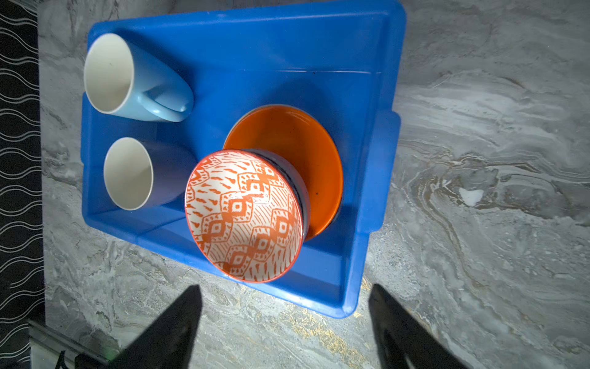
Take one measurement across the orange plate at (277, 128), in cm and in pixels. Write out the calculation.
Real size ≈ 14.3 cm
Opposite edges: (250, 112), (338, 209)
Size in pixels = √((338 - 250)² + (209 - 112)²) = 131 px
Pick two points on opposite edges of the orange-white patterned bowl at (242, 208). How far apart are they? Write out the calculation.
Real size ≈ 11.7 cm
Opposite edges: (213, 153), (275, 278)
Size in pixels = √((275 - 213)² + (278 - 153)²) = 140 px
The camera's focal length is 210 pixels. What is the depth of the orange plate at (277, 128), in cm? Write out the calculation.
Depth = focal length · real size / size in pixels = 210 · 14.3 / 131 = 22.9 cm
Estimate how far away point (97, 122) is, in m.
0.274
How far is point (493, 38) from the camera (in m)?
0.210
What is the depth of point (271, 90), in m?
0.283
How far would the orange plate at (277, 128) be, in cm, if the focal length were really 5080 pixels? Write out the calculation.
Depth = focal length · real size / size in pixels = 5080 · 14.3 / 131 = 554.5 cm
